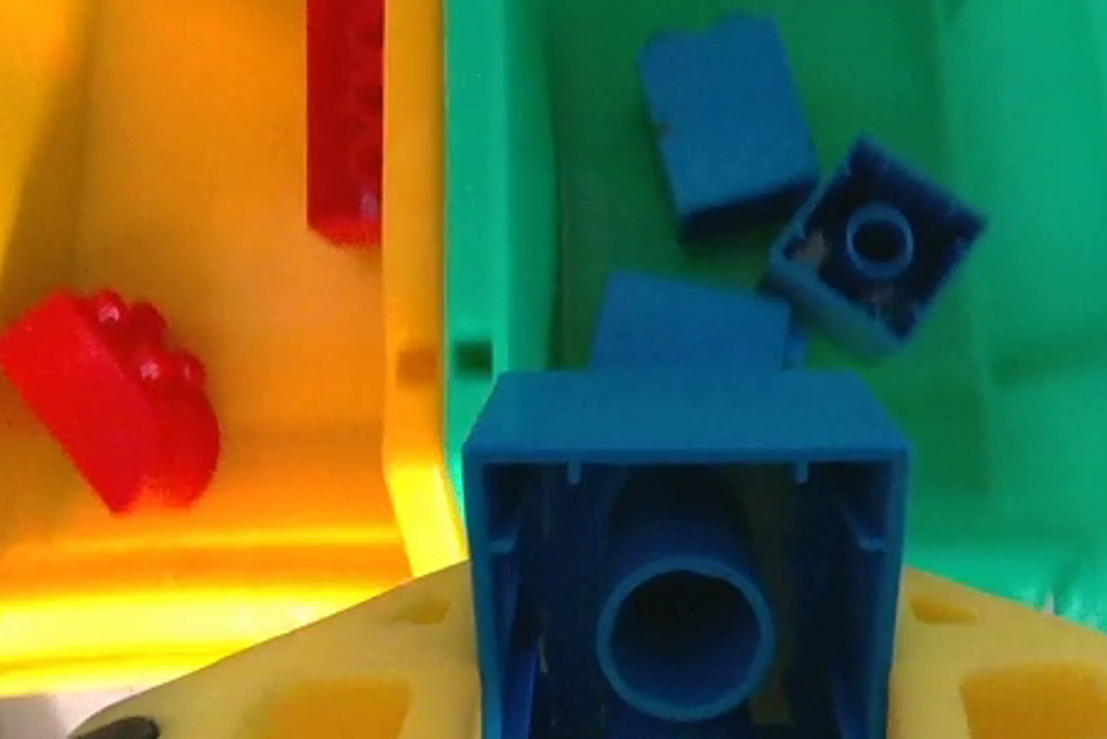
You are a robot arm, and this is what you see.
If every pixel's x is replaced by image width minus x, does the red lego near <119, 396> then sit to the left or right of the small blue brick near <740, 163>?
Right.
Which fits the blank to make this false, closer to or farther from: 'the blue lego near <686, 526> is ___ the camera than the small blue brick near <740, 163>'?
Farther from.
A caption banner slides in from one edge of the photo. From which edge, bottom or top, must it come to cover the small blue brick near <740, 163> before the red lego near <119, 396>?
Top.
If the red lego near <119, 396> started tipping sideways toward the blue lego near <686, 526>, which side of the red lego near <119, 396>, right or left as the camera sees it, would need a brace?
Right.
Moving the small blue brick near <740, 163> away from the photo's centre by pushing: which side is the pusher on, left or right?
Left.
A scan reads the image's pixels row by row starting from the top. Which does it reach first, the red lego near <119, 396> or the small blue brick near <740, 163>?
The small blue brick.
